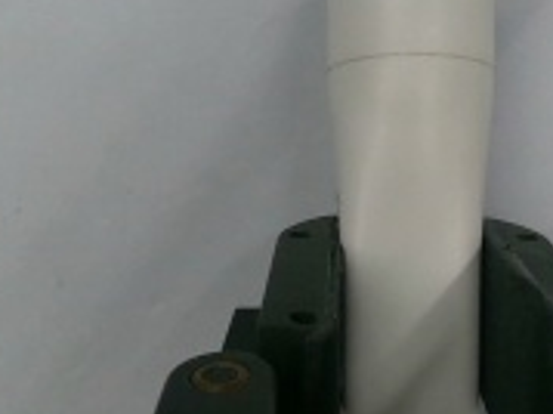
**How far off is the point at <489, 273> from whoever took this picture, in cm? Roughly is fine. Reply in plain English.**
The depth at the point at <489, 273> is 9 centimetres.

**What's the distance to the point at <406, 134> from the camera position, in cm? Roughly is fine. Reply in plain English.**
The distance between the lens and the point at <406, 134> is 8 centimetres.

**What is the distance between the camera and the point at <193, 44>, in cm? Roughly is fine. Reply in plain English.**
As far as I can tell, the point at <193, 44> is 12 centimetres from the camera.

